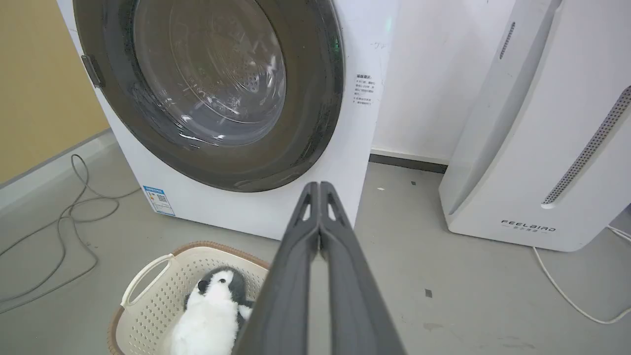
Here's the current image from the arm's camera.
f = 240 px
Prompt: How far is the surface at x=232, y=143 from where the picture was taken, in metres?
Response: 0.514

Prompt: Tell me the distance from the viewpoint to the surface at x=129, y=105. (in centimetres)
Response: 48.1

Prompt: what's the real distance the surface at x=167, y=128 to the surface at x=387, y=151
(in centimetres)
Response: 78.3

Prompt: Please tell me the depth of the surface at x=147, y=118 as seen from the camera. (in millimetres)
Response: 499

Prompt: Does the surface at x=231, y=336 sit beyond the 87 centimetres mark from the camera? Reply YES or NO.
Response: NO

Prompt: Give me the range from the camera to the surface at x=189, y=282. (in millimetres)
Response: 538

